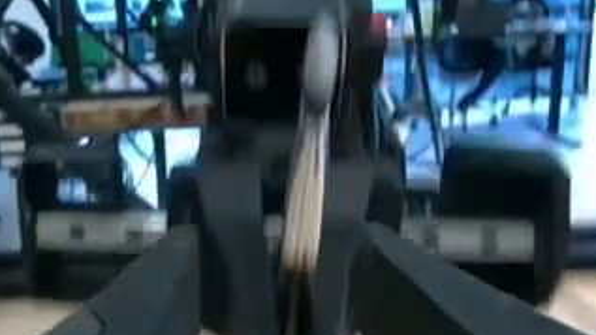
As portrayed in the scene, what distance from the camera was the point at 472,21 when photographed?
4.467m

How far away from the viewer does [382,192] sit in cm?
19.2

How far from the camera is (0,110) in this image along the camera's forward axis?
1.664ft

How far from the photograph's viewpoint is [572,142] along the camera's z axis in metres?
4.184

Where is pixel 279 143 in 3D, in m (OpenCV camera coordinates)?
(-0.007, -0.009, 0.221)

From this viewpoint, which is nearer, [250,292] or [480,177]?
[250,292]

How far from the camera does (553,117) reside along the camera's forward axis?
4.752m

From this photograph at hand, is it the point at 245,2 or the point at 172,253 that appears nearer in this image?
the point at 172,253

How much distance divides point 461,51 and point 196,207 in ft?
14.929

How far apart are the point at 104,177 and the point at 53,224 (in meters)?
0.025

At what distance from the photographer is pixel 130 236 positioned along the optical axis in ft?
0.669

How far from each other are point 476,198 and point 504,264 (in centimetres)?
2.4

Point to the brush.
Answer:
(299, 221)

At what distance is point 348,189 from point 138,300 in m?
0.118

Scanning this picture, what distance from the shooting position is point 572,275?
0.578m

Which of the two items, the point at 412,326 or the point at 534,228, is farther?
the point at 534,228

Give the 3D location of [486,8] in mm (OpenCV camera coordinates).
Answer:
(1318, -1131, 4470)

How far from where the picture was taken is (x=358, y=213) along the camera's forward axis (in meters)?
0.180
